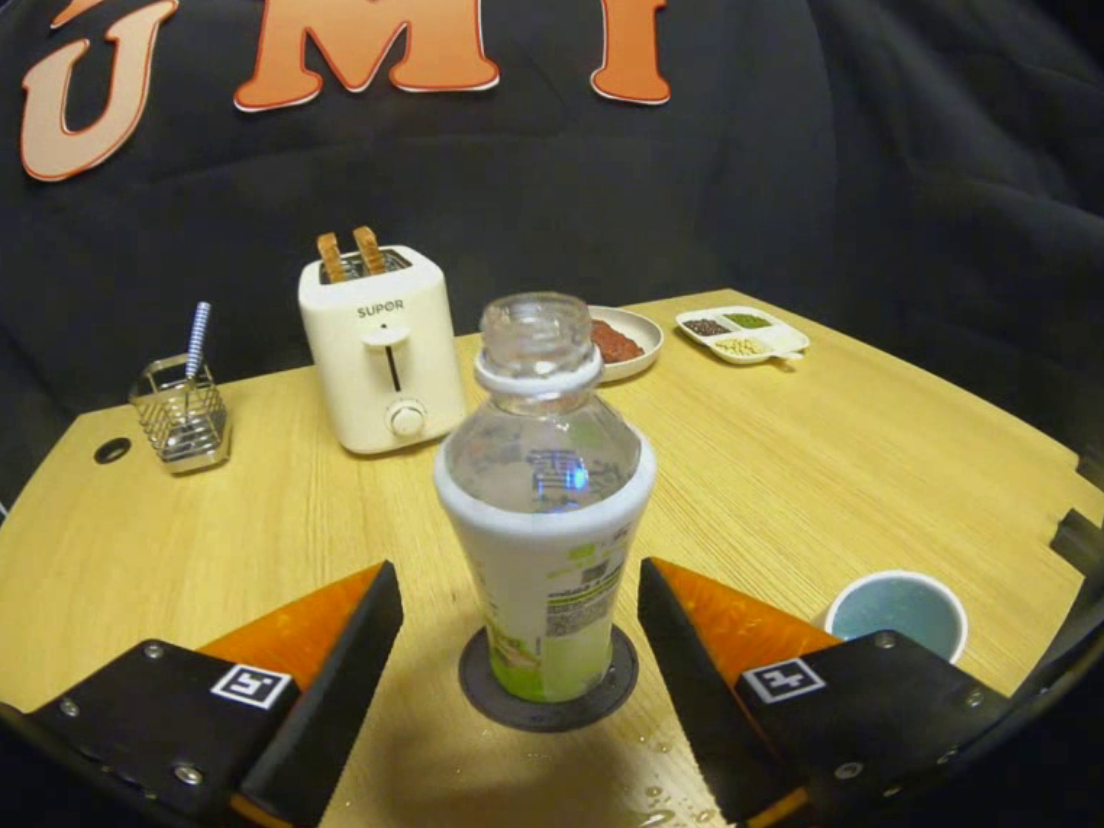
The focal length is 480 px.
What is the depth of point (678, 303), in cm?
79.7
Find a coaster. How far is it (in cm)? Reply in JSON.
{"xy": [552, 715], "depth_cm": 18.9}
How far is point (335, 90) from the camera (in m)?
0.470
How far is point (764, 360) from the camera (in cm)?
56.7
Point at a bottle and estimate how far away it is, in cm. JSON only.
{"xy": [545, 519], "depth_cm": 11.0}
